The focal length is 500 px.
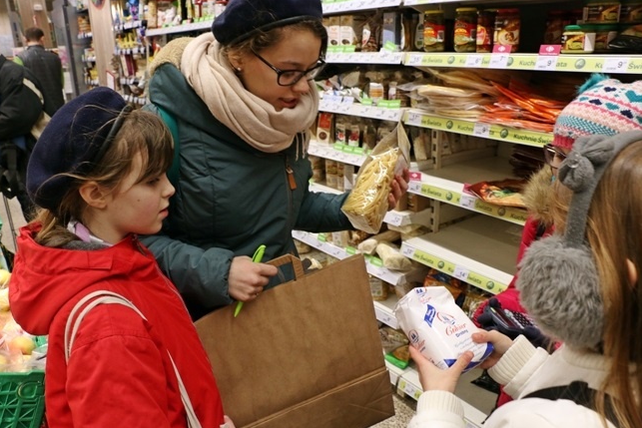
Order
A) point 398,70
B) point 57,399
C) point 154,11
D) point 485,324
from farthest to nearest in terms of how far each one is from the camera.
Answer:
point 154,11, point 398,70, point 485,324, point 57,399

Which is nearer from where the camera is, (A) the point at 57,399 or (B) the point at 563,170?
(B) the point at 563,170

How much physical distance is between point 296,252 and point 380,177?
33 centimetres

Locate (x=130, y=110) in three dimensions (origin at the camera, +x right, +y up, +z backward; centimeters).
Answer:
(-38, 21, -100)

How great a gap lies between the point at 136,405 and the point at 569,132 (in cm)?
116

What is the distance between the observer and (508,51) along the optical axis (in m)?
1.75

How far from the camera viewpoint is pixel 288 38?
1.18 meters

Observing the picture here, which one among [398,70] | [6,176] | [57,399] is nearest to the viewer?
[57,399]

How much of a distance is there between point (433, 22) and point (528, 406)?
5.57ft

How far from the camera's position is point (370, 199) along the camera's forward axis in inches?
56.2

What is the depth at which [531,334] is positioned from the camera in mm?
1246

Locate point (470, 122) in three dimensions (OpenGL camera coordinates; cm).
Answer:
(56, 35, -189)

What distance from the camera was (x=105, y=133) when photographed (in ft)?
3.00

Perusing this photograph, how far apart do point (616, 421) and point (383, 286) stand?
6.75 feet

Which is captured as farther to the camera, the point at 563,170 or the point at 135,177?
the point at 135,177

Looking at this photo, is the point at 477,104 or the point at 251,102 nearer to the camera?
the point at 251,102

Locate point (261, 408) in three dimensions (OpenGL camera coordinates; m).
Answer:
(-0.15, -0.47, -1.22)

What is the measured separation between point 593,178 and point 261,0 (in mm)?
819

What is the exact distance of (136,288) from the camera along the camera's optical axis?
933mm

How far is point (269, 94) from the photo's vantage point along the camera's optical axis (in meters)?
1.25

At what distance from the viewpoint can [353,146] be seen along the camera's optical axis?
265 centimetres

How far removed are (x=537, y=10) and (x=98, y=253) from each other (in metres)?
2.04

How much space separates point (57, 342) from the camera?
85 centimetres
